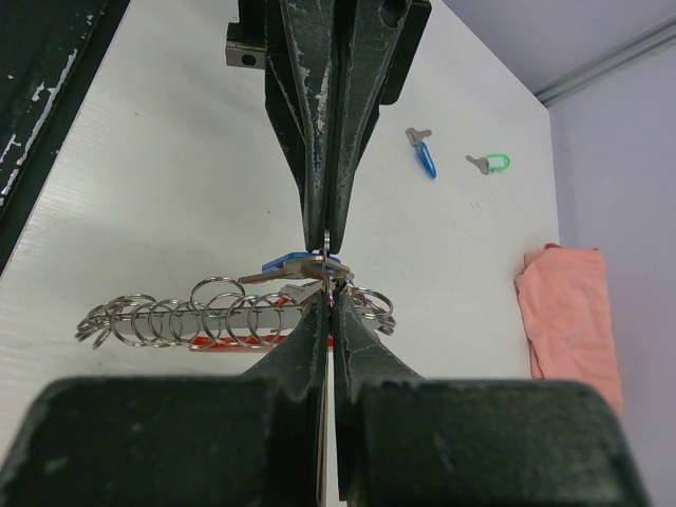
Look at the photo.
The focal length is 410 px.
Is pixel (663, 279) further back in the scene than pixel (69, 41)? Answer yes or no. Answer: yes
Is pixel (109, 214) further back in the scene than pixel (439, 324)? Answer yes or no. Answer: no
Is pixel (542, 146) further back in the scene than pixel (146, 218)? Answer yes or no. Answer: yes
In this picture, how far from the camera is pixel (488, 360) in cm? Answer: Depth: 50.1 centimeters.
